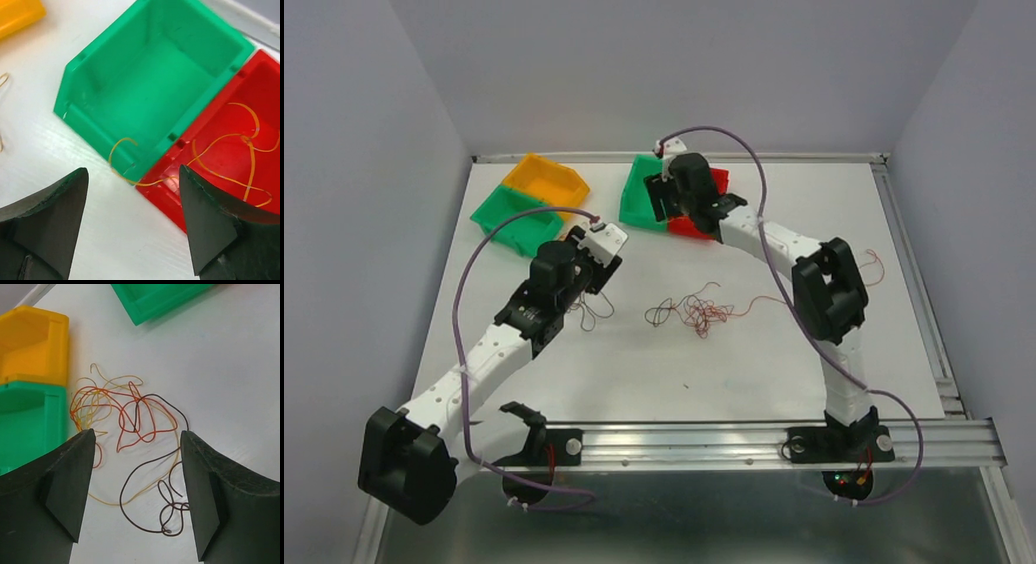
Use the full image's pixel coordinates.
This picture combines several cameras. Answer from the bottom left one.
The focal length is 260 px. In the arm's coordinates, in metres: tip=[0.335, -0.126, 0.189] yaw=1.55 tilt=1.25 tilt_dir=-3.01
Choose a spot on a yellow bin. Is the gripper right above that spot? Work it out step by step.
Yellow bin: pixel (11, 349)
Going straight down, the gripper lands at: (205, 465)
Offset right in the image ≈ -0.330 m
Offset up in the image ≈ 0.220 m
Image right, in the arm's axes = (cos(yaw), sin(yaw)) = (cos(1.55), sin(1.55)) = (0.021, 1.000)
Image up, in the arm's axes = (-sin(yaw), cos(yaw)) = (-1.000, 0.021)
Move = offset right × image right + offset up × image up = -0.330 × (0.021, 1.000) + 0.220 × (-1.000, 0.021) = (-0.227, -0.325) m
New position = tip + move = (0.335, -0.126) + (-0.227, -0.325) = (0.108, -0.451) m
Distance to move = √((-0.227)² + (-0.325)²) = 0.396 m
Lined up (within 0.02 m)? 0.396 ≥ 0.02, so no
